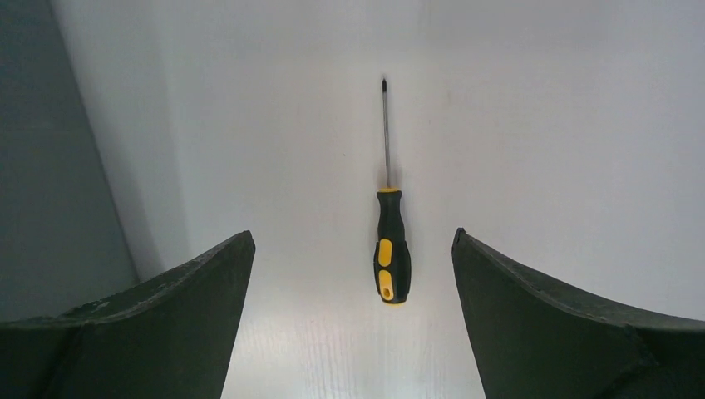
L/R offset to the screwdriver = 0.027 m right
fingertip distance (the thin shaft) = 0.120 m
